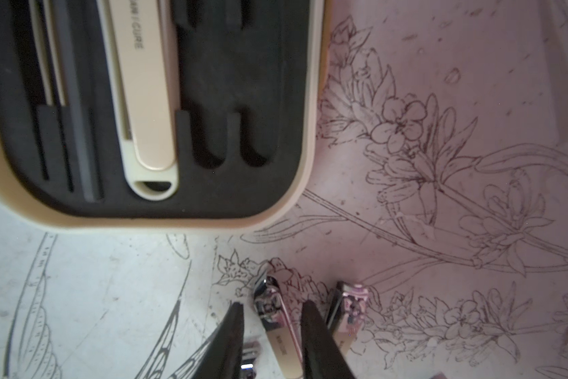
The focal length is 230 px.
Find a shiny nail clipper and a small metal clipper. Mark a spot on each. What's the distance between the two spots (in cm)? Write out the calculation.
Shiny nail clipper: at (269, 305), depth ≈ 10.0 cm
Small metal clipper: at (346, 315), depth ≈ 10.3 cm
Difference across the image ≈ 3.5 cm
Depth difference = 10.3 − 10.0 = 0.3 cm
Straight-line distance = √(difference across the image² + depth difference²) = √(3.5² + 0.3²) = 3.5 cm
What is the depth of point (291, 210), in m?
0.098
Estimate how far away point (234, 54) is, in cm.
7.7
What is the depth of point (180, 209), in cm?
8.3
